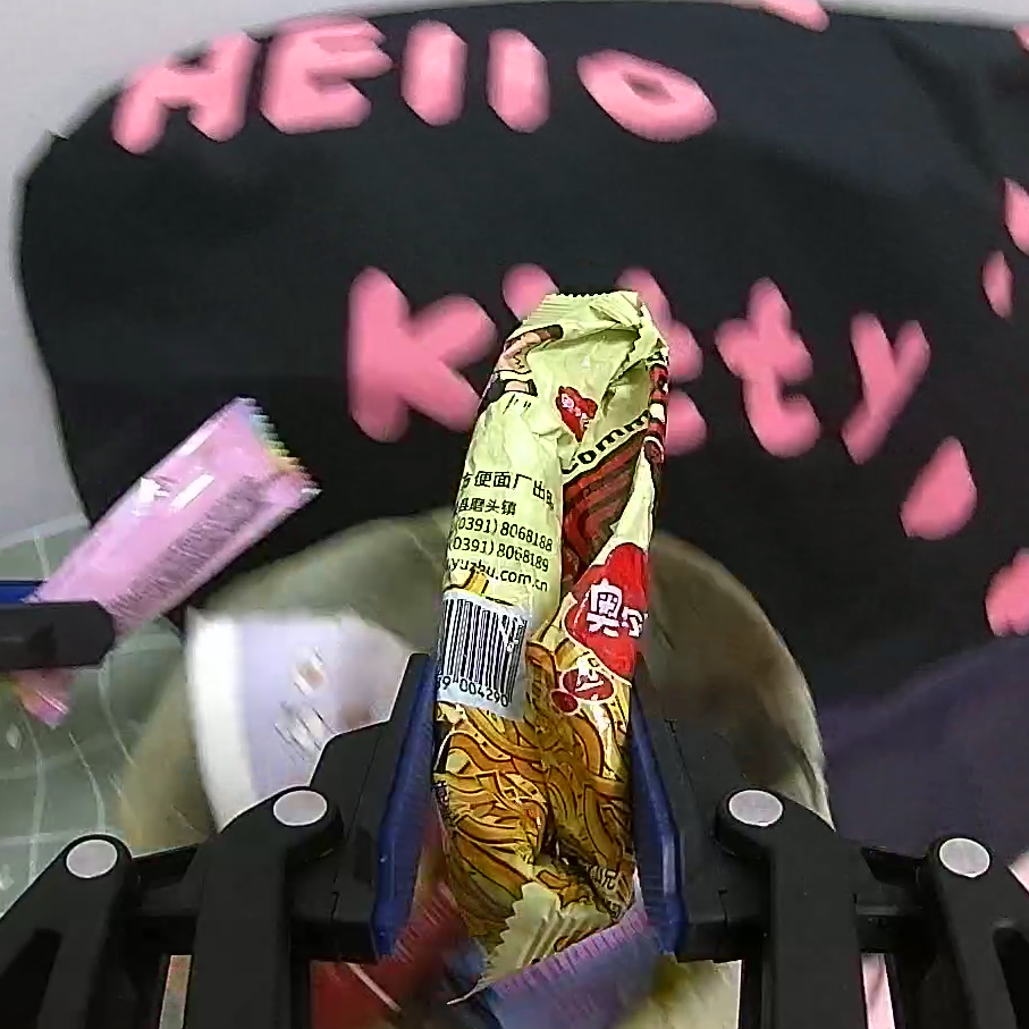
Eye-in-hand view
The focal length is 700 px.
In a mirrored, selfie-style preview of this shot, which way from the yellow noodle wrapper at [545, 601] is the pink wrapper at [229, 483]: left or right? right
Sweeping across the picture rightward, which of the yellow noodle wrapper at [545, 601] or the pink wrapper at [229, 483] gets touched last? the yellow noodle wrapper
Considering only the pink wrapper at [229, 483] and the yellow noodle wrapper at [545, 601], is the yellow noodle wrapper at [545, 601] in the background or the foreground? the foreground
